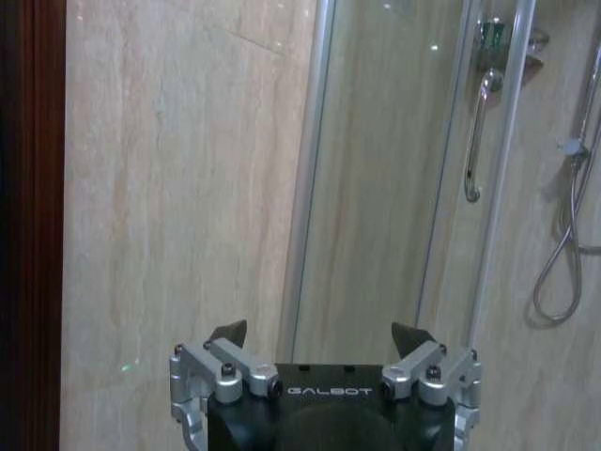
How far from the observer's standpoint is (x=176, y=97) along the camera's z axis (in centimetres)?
63.4

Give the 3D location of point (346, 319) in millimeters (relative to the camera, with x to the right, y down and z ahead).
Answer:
(93, 160, 711)

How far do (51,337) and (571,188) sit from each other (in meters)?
1.517

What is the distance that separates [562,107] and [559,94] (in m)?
0.041

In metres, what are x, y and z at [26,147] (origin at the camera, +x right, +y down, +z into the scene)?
(-0.470, -0.101, 0.509)

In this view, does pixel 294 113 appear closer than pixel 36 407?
No

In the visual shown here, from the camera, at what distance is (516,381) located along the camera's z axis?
1.183 m

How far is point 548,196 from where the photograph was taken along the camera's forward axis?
1.132 m

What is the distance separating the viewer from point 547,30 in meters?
1.175

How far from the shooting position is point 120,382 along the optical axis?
659 mm

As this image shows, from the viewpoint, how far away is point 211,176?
0.703 m

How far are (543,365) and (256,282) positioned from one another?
1.083 metres

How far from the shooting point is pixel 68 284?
578 millimetres

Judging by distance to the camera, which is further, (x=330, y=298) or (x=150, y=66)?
(x=330, y=298)

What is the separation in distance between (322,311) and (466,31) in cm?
53.3

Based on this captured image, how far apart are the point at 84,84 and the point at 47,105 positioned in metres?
0.064

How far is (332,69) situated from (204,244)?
458 millimetres

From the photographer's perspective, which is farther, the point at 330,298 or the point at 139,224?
the point at 330,298

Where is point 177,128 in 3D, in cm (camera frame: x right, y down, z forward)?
(-27.1, -15.9, 64.5)

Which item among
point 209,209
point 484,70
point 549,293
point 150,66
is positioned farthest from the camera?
point 549,293

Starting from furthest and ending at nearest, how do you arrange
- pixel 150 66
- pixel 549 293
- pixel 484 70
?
pixel 549 293, pixel 150 66, pixel 484 70

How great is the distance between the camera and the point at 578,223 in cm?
105.8

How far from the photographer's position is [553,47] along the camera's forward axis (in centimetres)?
115.4
